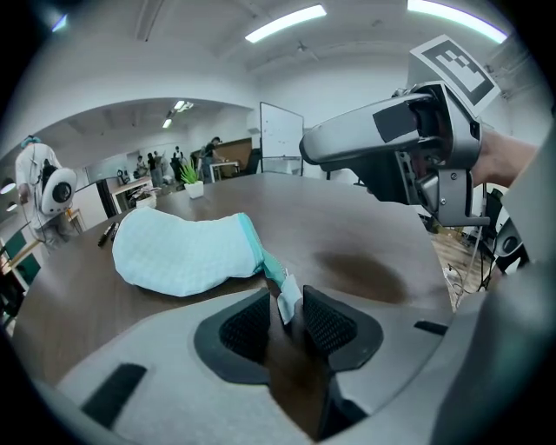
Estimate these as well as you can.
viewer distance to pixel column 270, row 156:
82.3in
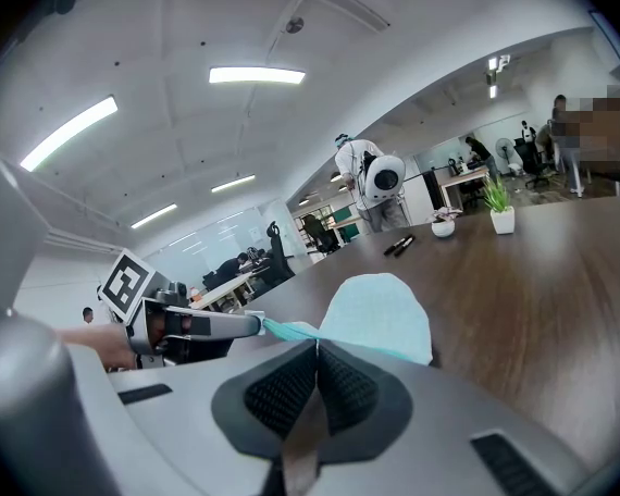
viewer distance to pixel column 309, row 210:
269.1in
